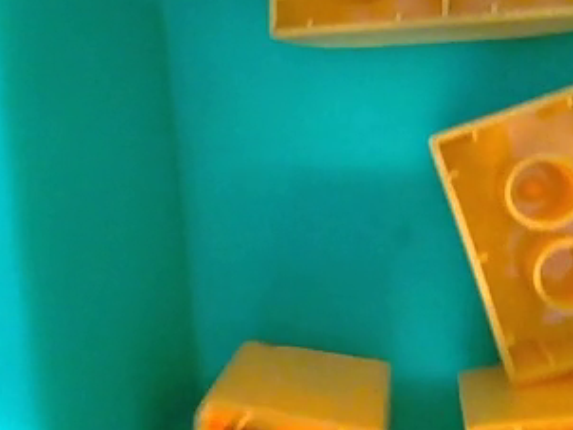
<question>Estimate depth: the green bin at 76,184.</question>
<answer>About 121 millimeters.</answer>
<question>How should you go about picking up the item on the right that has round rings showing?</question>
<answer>Close the gripper on its opposite outer walls, turned to match its tilt, and take care not to knock the piece beneath its lower corner.</answer>
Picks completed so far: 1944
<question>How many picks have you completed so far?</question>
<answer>I have completed 1944 picks so far.</answer>
<question>How far is point 21,156 from where the picture was taken?</question>
<answer>I'd estimate 105 millimeters.</answer>
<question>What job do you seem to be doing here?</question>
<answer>You seem to be picking toy bricks out of a bin or putting them into it, though the photo alone doesn't show which.</answer>
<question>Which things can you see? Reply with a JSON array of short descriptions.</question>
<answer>["yellow-orange plastic toy bricks", "teal surface with a raised side, like the inside of a bin"]</answer>
<question>distance from camera to point 462,362?</question>
<answer>Close to 168 millimeters.</answer>
